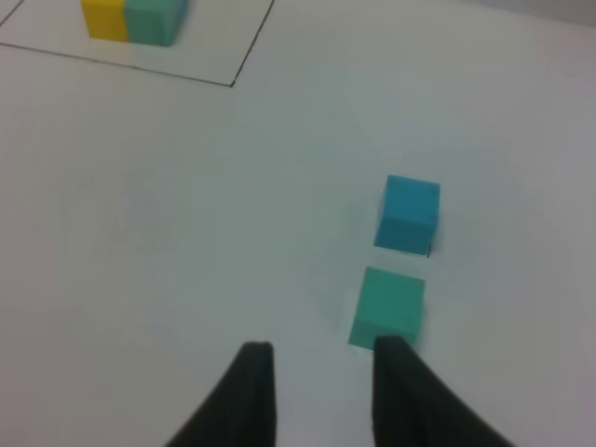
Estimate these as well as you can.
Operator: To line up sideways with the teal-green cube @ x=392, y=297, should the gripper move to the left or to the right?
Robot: right
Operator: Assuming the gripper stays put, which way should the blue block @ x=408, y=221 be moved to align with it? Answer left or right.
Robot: left
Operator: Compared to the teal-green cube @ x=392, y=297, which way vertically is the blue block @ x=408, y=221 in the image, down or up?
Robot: up
